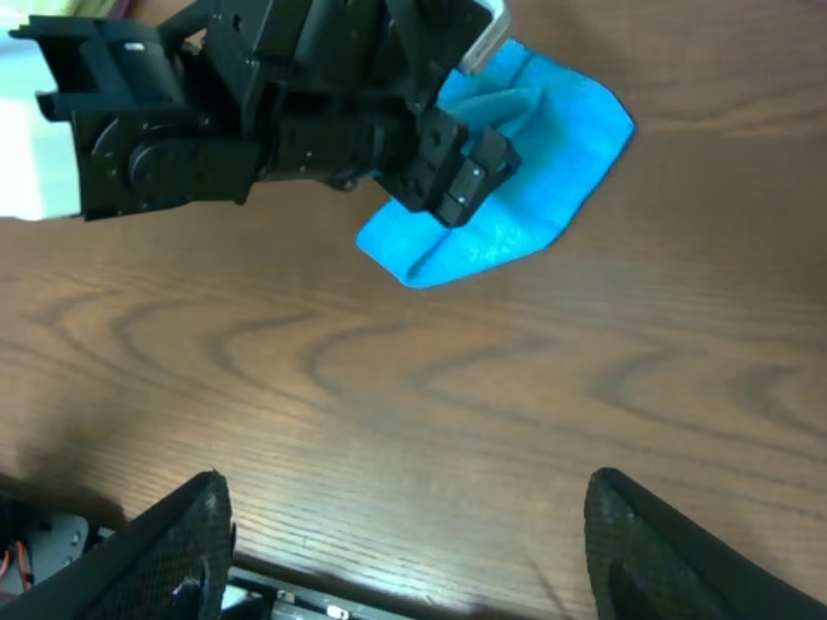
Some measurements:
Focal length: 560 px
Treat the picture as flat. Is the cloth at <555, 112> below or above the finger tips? above
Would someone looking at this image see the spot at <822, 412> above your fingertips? yes
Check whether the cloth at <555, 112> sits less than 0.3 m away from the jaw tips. no
